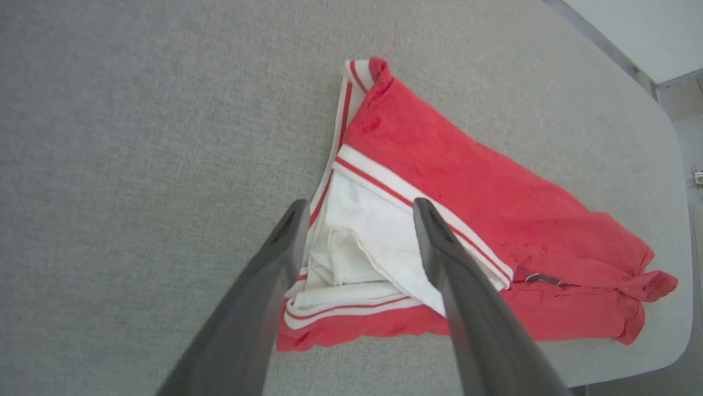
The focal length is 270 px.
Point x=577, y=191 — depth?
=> 11.5 in.
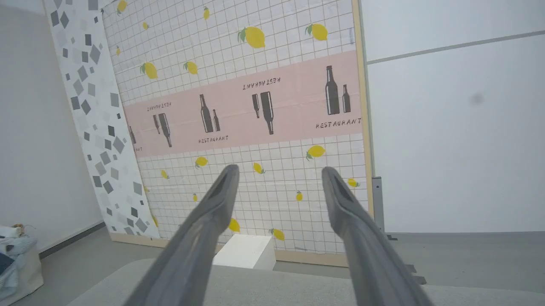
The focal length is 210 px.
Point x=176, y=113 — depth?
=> 42.5 in.
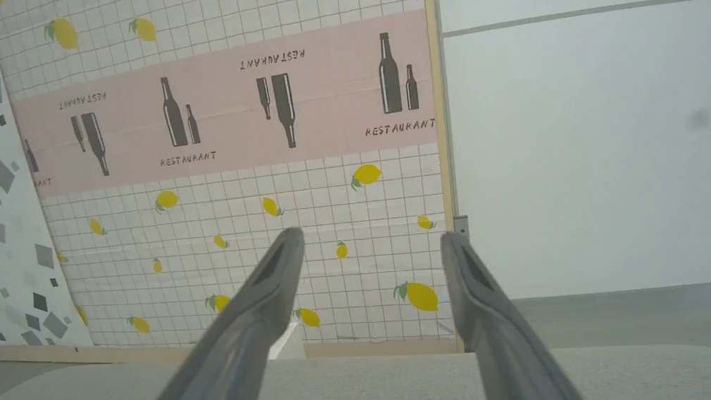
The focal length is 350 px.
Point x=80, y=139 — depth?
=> 40.7 in.
